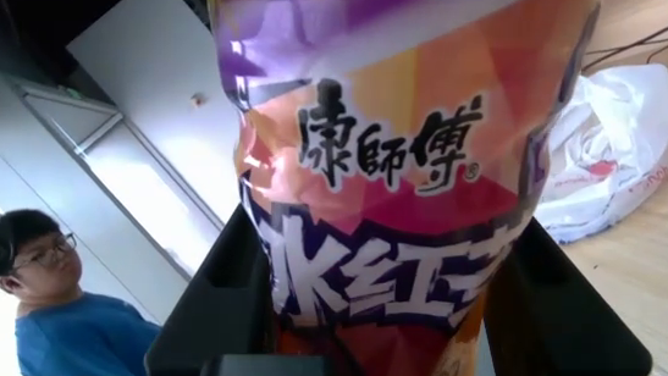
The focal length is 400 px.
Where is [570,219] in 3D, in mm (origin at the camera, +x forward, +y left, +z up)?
(423, -258, -34)

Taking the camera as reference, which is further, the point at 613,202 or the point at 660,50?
the point at 660,50

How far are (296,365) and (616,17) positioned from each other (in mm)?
905

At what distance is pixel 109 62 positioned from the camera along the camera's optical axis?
363.4cm

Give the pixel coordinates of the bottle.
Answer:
(408,206)

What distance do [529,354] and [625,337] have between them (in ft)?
0.053

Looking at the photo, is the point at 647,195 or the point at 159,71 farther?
the point at 159,71

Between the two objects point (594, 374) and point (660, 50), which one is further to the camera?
point (660, 50)

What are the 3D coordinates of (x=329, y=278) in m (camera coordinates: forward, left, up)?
(0.070, 0.001, -0.016)

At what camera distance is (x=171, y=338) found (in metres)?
0.070

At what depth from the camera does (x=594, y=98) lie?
0.526 metres

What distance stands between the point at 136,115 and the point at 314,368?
163.48 inches

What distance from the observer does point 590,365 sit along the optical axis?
62mm

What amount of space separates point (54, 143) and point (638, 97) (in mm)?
2902

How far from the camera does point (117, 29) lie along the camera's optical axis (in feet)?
11.797

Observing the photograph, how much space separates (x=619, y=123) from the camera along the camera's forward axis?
1.593 ft

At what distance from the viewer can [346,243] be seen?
0.215 feet

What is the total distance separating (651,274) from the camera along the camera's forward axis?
1.079 feet
